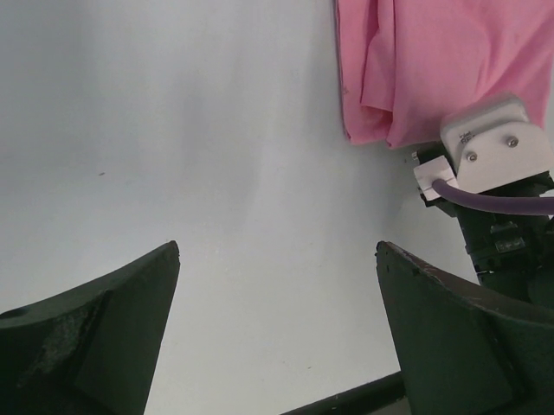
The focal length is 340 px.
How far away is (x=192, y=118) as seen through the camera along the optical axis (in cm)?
21.0

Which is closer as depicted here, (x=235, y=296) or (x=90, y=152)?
(x=90, y=152)

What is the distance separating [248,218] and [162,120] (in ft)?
0.291

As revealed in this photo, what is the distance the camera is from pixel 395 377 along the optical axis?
407 millimetres

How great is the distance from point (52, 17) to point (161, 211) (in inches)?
4.46

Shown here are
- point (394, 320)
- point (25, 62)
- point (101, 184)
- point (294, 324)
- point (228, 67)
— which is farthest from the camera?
point (294, 324)

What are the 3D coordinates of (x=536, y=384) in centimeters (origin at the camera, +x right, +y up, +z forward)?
(4.6, -3.1, 6.0)

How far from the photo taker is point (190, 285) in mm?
236

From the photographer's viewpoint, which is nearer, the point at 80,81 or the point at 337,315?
the point at 80,81

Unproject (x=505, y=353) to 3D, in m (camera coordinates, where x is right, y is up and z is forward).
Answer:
(0.044, -0.028, 0.065)

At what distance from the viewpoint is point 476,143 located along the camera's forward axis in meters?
0.189

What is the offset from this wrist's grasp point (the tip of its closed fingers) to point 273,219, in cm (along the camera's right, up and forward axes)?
(-0.3, 1.1, 11.0)

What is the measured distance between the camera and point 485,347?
0.233 feet

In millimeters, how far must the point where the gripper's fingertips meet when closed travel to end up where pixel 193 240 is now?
98

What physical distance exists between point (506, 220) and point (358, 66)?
0.153 m

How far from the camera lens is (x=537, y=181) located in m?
0.197

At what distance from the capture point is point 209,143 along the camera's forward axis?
0.219 m

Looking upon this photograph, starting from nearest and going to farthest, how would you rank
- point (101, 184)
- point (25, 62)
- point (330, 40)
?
point (25, 62)
point (101, 184)
point (330, 40)

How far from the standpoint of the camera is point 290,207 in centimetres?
26.5

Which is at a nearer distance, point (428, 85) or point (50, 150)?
point (50, 150)

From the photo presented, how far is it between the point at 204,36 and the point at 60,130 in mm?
97

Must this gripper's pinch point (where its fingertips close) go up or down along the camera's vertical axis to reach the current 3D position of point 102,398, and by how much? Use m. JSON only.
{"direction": "down", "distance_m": 0.031}

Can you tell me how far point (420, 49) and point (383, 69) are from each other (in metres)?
0.035

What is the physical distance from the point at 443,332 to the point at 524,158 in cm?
14.7

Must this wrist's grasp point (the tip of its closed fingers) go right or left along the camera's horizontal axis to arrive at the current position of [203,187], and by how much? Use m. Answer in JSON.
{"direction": "left", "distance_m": 0.049}

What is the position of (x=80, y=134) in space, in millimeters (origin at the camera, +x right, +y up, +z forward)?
(-108, 41, 181)

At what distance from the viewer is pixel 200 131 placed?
0.214 metres
